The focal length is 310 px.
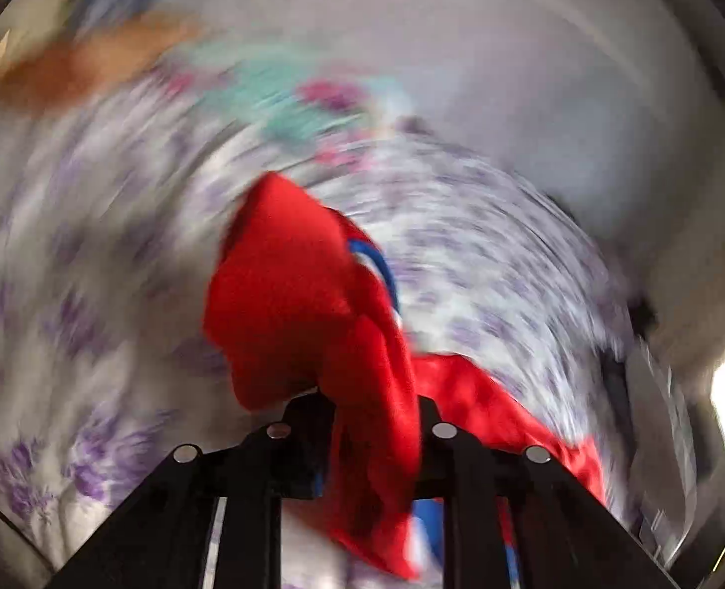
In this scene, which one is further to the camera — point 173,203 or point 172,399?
point 173,203

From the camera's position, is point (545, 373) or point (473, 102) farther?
point (473, 102)

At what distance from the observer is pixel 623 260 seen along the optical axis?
76.6cm

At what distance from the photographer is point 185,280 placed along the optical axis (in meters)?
0.197

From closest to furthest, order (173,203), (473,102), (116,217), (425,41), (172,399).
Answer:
(172,399), (116,217), (173,203), (425,41), (473,102)

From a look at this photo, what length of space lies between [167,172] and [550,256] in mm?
835

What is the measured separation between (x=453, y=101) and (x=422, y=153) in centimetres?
18.6

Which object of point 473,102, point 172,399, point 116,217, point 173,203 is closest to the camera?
point 172,399

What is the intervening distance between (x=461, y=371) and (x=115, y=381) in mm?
265

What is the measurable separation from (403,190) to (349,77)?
0.287m

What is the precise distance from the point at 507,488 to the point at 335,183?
1.284ft

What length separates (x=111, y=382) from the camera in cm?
12.3

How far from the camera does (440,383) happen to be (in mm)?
246

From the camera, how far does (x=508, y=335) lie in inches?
14.75

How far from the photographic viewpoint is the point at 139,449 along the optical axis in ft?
0.366

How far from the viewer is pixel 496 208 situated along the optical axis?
2.278ft

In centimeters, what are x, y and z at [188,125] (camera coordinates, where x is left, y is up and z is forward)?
(24.8, 24.3, 33.8)

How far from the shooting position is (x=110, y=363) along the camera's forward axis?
0.130 meters

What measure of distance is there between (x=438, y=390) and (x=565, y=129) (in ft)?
2.705

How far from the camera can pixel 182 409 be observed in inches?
5.47

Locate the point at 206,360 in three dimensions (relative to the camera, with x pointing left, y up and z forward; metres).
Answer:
(0.095, -0.040, 0.167)

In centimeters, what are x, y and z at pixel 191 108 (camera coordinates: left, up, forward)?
(28.1, 30.7, 37.9)

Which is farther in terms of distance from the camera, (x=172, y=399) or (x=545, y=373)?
(x=545, y=373)
